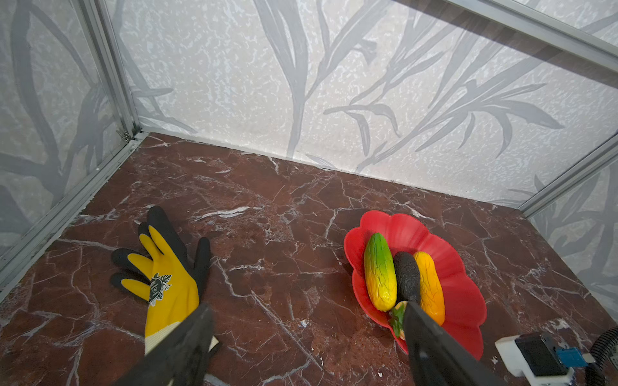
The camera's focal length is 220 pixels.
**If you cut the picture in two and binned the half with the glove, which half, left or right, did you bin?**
Left.

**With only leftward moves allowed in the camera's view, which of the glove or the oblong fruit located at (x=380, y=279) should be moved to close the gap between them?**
The oblong fruit.

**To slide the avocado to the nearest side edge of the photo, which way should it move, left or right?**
Right.

